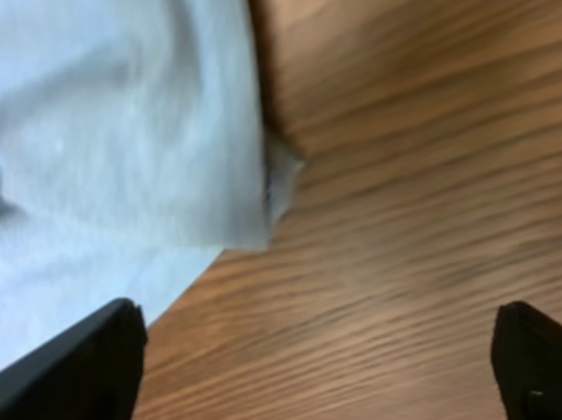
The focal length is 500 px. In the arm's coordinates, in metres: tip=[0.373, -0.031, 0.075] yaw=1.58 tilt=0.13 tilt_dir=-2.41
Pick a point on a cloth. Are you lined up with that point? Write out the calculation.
Cloth: at (46, 133)
Where the gripper would land: (339, 165)
Error right in the picture ≈ -0.109 m
Error up in the picture ≈ 0.007 m
Picture right, in the arm's axes = (cos(yaw), sin(yaw)) = (cos(1.58), sin(1.58)) = (-0.009, 1.000)
Picture up, in the arm's axes = (-sin(yaw), cos(yaw)) = (-1.000, -0.009)
Move = error right × picture right + error up × picture up = -0.109 × (-0.009, 1.000) + 0.007 × (-1.000, -0.009) = (-0.006, -0.109) m
New position = tip + move = (0.373, -0.031) + (-0.006, -0.109) = (0.367, -0.140) m
Distance to move = √((-0.006)² + (-0.109)²) = 0.109 m
Lined up (within 0.02 m)? 0.109 ≥ 0.02, so no
